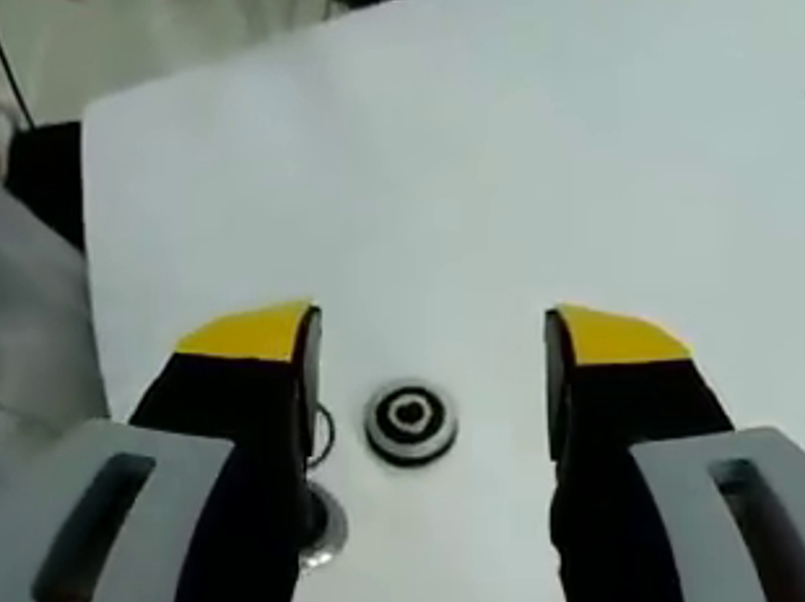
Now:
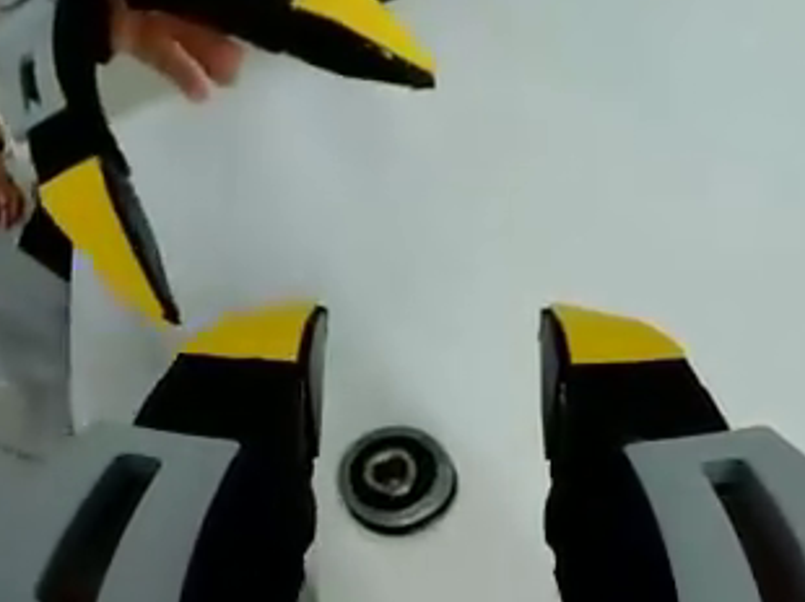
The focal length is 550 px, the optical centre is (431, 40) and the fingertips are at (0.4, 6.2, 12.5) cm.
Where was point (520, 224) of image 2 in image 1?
[502, 221]
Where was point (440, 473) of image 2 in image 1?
[448, 418]
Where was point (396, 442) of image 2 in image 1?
[413, 390]
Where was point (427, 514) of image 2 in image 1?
[441, 448]
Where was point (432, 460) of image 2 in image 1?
[442, 408]
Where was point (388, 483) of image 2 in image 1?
[407, 422]
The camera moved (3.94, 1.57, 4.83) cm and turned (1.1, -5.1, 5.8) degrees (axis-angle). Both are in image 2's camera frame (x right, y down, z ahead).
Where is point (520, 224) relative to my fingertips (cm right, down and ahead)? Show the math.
Match in image 1: (502, 221)
Lens distortion: small
Without the rotation = (502, 221) rotated by (-1.1, 5.1, -5.8) degrees = (572, 225)
Shift in x = 572 - 520 = 52 px
Pixels from centre = 572 - 431 = 141 px
Depth = (focal length * move right - pixels from centre * move ahead) / shift = (550 * 3.94 - 141 * 4.83) / 52 = (2167 - 681.03) / 52 = 1485.97 / 52 = 28.6 cm
Right of the camera ~ 4.9 cm
Down from the camera ~ 10.1 cm
From the fingertips = (right, down, depth) - fingertips = (4.9, 10.1, 28.6) - (0.4, 6.2, 12.5) = (4.5, 3.9, 16.1) cm
Between the fingers? no
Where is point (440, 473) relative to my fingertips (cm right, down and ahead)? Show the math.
Match in image 1: (448, 418)
Lens distortion: too large to triangulate
Estimated depth ~ 14.7 cm
Right of the camera ~ 0.3 cm
Down from the camera ~ 15.0 cm
From the fingertips = (right, down, depth) - fingertips = (0.3, 15.0, 14.7) - (0.4, 6.2, 12.5) = (-0.1, 8.8, 2.2) cm
Between the fingers? no
